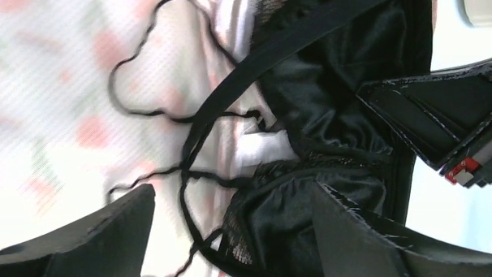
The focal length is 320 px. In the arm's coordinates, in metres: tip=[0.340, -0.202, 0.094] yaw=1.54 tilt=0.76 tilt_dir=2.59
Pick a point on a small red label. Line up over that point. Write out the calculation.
Small red label: at (459, 170)
Where the gripper would land: (182, 156)
Offset right in the picture ≈ 0.147 m
Offset up in the picture ≈ -0.004 m
Picture right, in the arm's axes = (cos(yaw), sin(yaw)) = (cos(1.54), sin(1.54)) = (0.031, 1.000)
Picture up, in the arm's axes = (-sin(yaw), cos(yaw)) = (-1.000, 0.031)
Move = offset right × picture right + offset up × picture up = 0.147 × (0.031, 1.000) + (-0.004) × (-1.000, 0.031) = (0.009, 0.147) m
Goal = tip + move = (0.340, -0.202) + (0.009, 0.147) = (0.349, -0.055) m
Length of the move = √(0.009² + 0.147²) = 0.147 m
Already lined up (within 0.02 m)? 0.147 ≥ 0.02, so no
